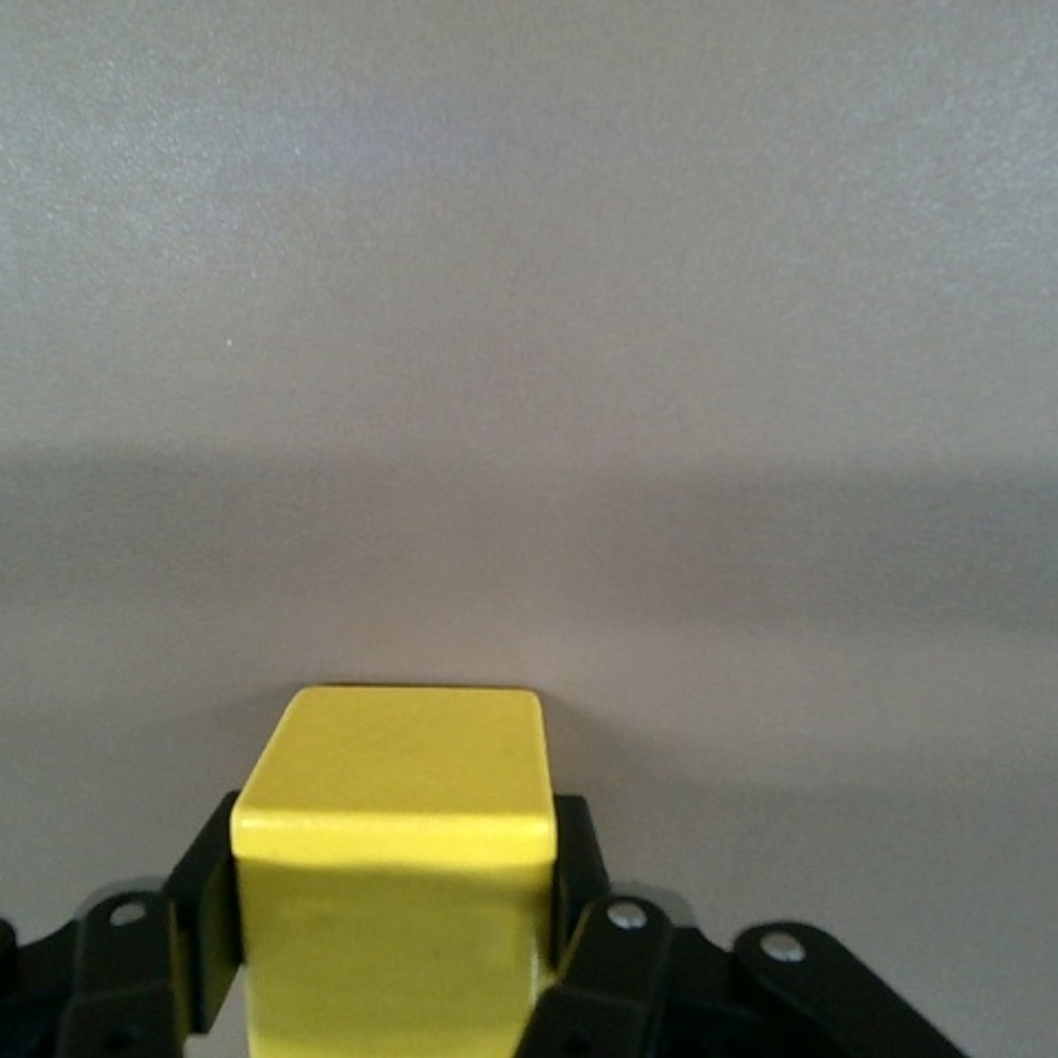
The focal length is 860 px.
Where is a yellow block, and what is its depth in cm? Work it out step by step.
Position in the image: (393, 880)
Endpoints: (236, 871), (552, 871)
Apparent size = 552 - 236 = 316 px
True size: about 4.8 cm
Depth = focal length * true size / apparent size = 860 * 4.8 / 316 = 13.1 cm
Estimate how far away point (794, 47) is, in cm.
14.5
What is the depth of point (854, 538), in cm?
16.2
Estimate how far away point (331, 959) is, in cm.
13.3
